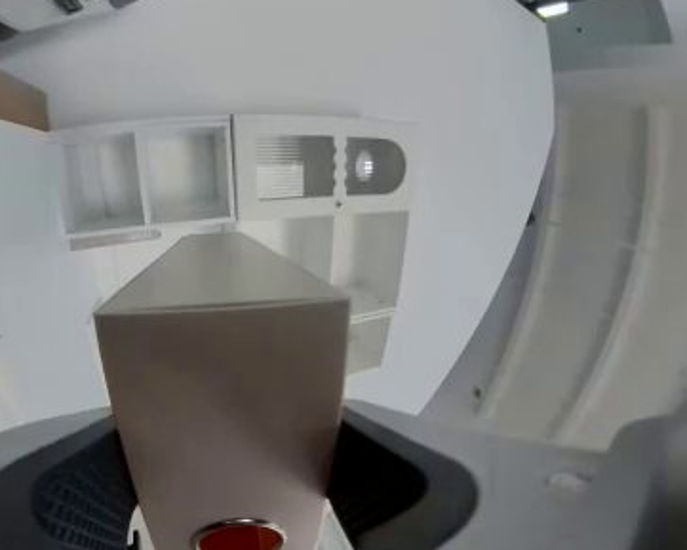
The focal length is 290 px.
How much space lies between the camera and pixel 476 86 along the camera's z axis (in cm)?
145.0

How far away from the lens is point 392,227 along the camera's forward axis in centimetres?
120.4

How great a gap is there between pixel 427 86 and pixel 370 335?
121.0 centimetres

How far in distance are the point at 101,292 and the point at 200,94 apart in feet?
2.735

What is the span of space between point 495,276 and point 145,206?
2.221 m

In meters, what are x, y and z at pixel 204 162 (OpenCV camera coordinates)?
(-0.476, -0.411, 0.898)

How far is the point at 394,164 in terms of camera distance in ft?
3.347

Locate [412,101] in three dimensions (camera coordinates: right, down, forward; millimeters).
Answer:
(355, -779, 1256)

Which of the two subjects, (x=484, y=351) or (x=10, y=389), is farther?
(x=484, y=351)

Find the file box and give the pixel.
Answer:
[225,389]

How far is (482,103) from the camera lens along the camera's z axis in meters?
1.511

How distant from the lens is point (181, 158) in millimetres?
849

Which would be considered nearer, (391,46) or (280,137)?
(280,137)

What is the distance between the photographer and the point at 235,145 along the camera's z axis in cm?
70.6

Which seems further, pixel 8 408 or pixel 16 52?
pixel 16 52

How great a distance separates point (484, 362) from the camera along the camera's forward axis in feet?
18.387

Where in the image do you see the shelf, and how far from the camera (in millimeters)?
(183, 179), 876 millimeters

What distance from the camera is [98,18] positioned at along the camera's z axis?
1.675 ft

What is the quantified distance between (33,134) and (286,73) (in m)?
0.873
